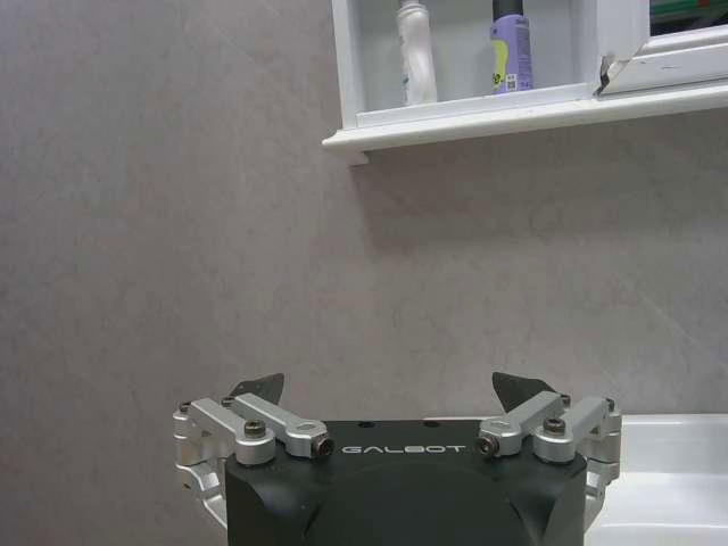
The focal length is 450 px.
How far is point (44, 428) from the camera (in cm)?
77.1
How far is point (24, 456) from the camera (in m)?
0.79
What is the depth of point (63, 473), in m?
0.77
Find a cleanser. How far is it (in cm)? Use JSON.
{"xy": [415, 51], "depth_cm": 52.0}
